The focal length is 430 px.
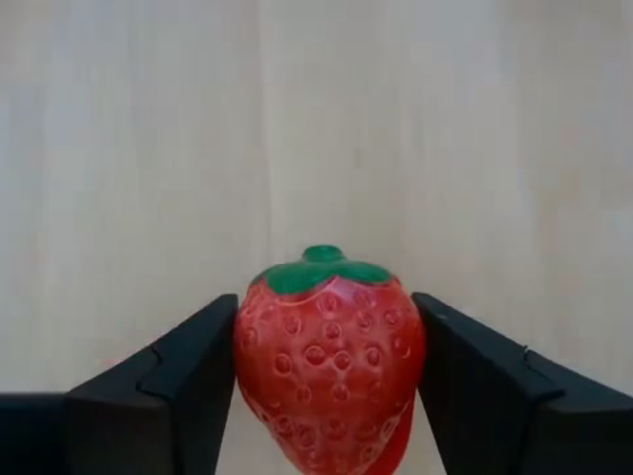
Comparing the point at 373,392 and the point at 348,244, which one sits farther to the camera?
the point at 348,244

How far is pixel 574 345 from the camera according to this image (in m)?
0.153

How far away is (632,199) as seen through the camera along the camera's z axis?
0.531 ft

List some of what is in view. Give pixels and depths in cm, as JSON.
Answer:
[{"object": "red strawberry", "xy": [330, 363], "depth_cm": 8.7}]

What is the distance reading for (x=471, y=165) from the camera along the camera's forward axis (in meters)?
0.166

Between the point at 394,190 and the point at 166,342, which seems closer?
the point at 166,342

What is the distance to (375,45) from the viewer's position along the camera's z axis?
0.177 m

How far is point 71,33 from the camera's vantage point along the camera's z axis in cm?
18.4

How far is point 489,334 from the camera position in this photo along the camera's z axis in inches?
3.28

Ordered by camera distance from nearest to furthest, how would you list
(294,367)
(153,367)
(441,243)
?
(153,367) < (294,367) < (441,243)

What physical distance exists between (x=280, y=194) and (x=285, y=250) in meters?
0.022

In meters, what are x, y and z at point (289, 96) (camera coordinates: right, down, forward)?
(-0.011, -0.057, 0.174)

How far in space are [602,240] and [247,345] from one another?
0.452 feet

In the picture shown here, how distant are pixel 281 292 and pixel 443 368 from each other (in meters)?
0.037

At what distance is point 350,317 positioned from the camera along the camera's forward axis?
0.090 meters

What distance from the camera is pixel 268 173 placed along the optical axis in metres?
0.169

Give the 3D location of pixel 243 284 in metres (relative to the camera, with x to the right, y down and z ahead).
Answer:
(-0.028, 0.018, 0.161)

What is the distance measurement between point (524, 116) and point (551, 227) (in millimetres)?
44
